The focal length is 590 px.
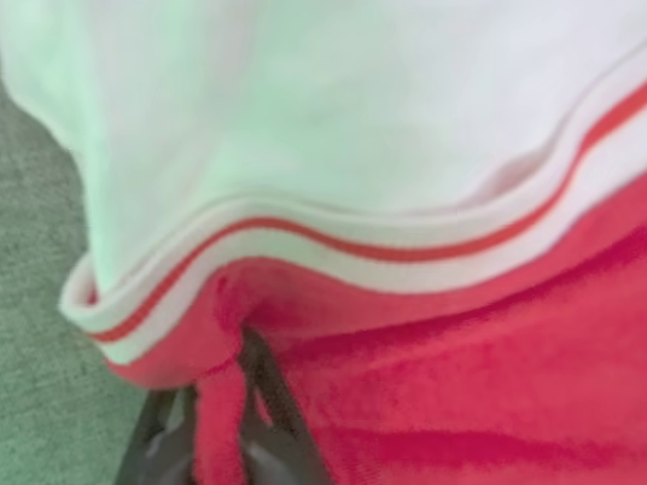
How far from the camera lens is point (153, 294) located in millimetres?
81

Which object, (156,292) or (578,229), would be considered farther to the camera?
(578,229)

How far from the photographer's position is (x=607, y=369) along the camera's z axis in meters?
0.12

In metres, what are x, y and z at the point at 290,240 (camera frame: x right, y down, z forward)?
(-0.006, 0.000, 0.092)

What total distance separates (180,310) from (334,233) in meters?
0.03

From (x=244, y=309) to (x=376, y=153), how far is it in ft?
0.10

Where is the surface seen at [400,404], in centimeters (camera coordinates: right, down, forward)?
(1.3, 2.9, 11.1)

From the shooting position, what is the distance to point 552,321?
0.12 metres

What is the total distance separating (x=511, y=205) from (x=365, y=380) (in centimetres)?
3.9

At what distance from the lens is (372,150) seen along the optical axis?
9.3 centimetres

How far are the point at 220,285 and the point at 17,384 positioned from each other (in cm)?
4.1

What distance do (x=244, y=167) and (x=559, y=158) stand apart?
5.5 centimetres

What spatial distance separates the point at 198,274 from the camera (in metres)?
0.08

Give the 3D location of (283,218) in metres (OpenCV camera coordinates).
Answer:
(-0.007, -0.004, 0.091)

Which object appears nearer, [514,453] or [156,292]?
[156,292]

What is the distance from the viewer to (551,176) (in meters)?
0.11

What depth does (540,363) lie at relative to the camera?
0.12 m

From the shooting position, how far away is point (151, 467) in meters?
0.07

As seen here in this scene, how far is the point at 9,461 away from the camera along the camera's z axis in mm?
95

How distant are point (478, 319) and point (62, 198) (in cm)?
7.5
